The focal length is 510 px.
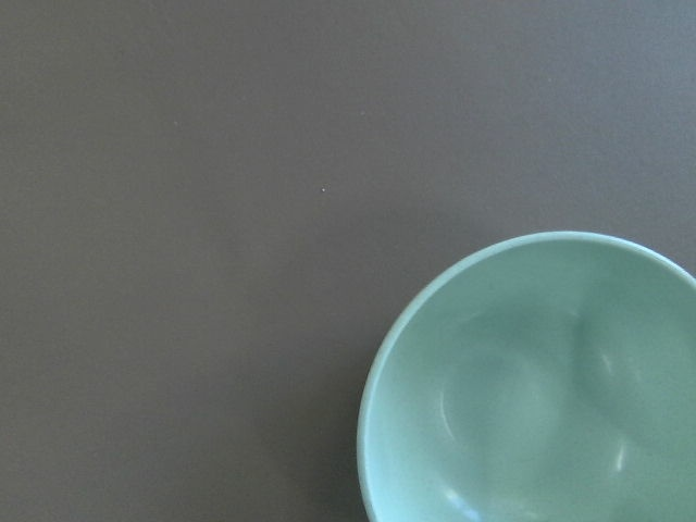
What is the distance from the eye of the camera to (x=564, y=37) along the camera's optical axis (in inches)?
8.62

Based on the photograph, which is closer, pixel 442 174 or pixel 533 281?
pixel 533 281

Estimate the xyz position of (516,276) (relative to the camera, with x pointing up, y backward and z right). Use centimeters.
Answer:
(-0.5, -19.1, 6.3)

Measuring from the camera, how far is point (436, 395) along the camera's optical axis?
0.203m

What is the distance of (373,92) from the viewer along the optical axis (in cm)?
21.4

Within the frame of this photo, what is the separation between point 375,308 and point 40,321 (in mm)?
136

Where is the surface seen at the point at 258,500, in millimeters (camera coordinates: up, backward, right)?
(-98, -209, -37)

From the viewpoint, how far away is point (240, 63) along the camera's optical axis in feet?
0.692

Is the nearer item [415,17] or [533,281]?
[533,281]

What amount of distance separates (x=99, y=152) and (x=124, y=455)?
0.124m

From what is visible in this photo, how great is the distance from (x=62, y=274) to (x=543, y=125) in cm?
21.0

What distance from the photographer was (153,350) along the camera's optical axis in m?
0.207

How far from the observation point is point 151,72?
20.9 cm

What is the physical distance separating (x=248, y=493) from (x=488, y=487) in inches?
3.87

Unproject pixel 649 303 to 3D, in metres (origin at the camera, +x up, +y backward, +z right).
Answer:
(-0.015, -0.188, 0.112)

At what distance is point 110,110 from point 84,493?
156mm

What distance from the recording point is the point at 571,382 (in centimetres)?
20.9

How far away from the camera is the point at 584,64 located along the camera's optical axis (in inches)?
8.64

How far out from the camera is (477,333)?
0.205 m

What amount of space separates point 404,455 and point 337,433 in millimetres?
32
